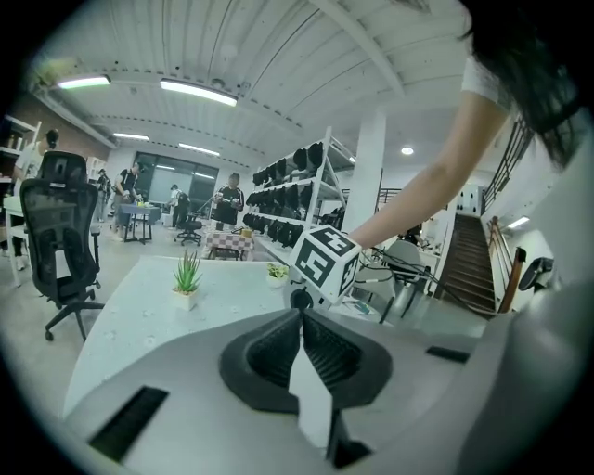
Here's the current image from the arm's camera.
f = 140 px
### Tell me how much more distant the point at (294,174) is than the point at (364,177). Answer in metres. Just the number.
0.35

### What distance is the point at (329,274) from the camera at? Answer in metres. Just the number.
0.16

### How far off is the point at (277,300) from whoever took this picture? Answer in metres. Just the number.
0.40

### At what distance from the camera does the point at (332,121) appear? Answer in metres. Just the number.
2.03

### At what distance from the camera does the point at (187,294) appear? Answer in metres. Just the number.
0.23

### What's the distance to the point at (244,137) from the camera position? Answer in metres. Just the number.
3.09

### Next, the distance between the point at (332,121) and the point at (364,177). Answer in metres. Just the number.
1.60

